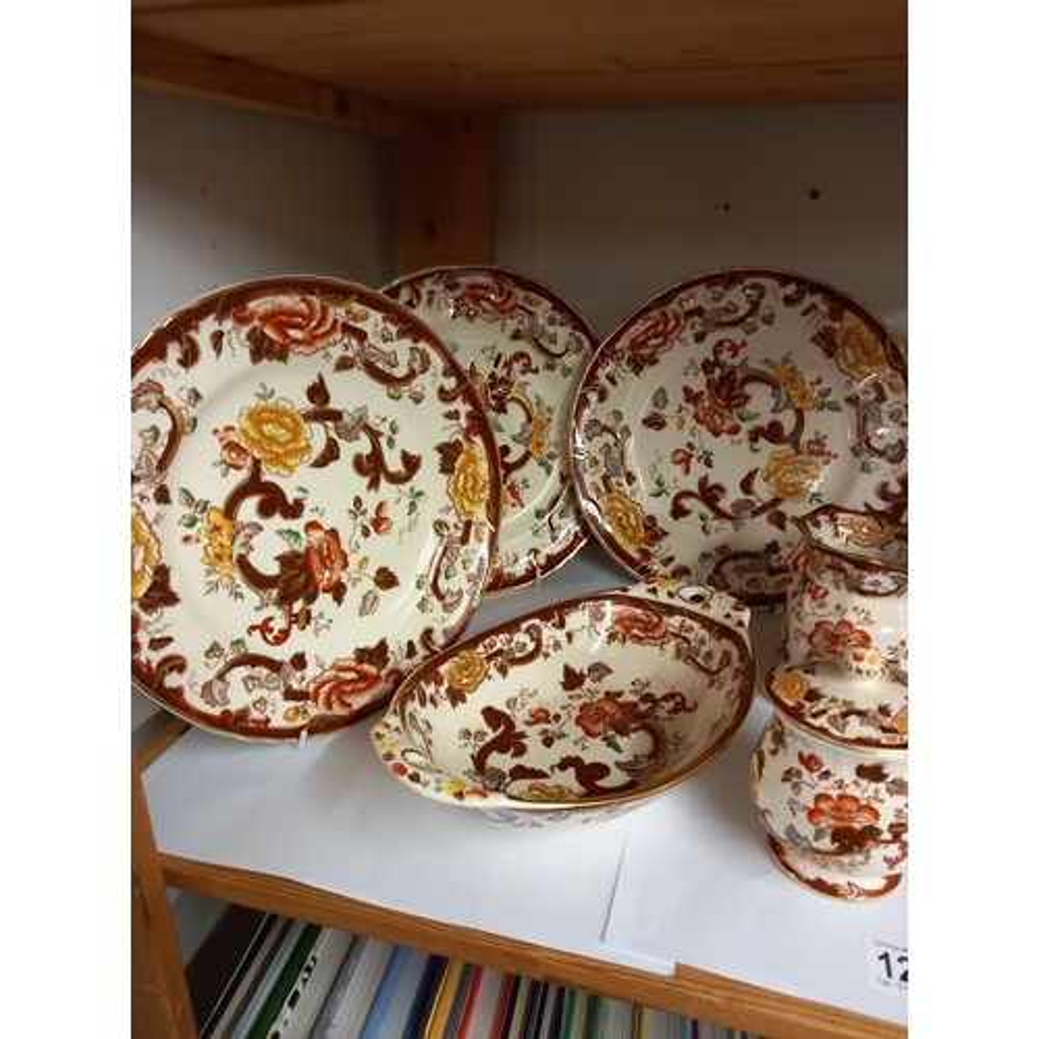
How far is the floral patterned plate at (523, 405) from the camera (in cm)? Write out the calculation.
Edge pixels: (449, 265), (556, 571)
Physical span ≈ 32.7 cm
Span in the image = √((556 - 449)² + (571 - 265)²) = 324 px
Focal length ≈ 890 px
Depth = focal length × physical span / span in the image = 890 × 32.7 / 324 = 89.8 cm
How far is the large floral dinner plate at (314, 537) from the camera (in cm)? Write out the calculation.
Edge pixels: (302, 275), (302, 739)
Physical span ≈ 35.5 cm
Span in the image = 739 - 275 = 464 px
Depth = focal length × physical span / span in the image = 890 × 35.5 / 464 = 68.1 cm
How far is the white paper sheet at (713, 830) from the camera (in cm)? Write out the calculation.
Edge pixels: (759, 617), (759, 988)
Physical span ≈ 22.4 cm
Span in the image = 988 - 617 = 371 px
Depth = focal length × physical span / span in the image = 890 × 22.4 / 371 = 53.7 cm
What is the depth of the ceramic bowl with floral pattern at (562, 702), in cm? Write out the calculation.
Edge pixels: (381, 760), (748, 613)
Physical span ≈ 31.6 cm
Span in the image = √((748 - 381)² + (760 - 613)²) = 395 px
Depth = focal length × physical span / span in the image = 890 × 31.6 / 395 = 71.2 cm
